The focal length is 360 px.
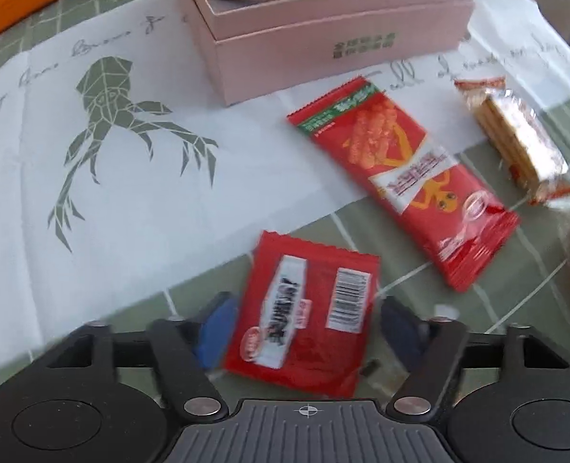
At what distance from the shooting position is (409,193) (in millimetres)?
180

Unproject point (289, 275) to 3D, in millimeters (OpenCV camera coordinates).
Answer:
(2, 20, 164)

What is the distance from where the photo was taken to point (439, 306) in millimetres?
166

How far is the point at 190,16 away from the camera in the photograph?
9.01 inches

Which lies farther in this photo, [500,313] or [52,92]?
[52,92]

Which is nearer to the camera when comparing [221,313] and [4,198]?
[221,313]

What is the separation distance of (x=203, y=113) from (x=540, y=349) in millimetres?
214

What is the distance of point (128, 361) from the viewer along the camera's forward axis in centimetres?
8.5

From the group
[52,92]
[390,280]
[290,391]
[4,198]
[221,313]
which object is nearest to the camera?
[221,313]

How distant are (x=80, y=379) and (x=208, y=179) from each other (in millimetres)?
145

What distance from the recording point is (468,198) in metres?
0.179

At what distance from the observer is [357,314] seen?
155 millimetres

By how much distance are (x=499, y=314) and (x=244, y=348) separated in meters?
0.133

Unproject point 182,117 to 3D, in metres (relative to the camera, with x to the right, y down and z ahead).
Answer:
(-0.066, -0.072, 0.213)

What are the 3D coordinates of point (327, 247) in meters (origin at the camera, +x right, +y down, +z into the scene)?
(0.020, 0.008, 0.169)

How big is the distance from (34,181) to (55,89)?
3.60 inches

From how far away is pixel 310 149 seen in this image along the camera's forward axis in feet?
0.665

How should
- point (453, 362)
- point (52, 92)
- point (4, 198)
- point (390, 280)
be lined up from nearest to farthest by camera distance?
point (453, 362)
point (390, 280)
point (4, 198)
point (52, 92)

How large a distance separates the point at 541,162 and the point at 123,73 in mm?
299

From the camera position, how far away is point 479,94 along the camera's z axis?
21.0cm

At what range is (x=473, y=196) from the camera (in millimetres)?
179

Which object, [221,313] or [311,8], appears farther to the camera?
[311,8]

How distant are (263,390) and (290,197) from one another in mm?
100
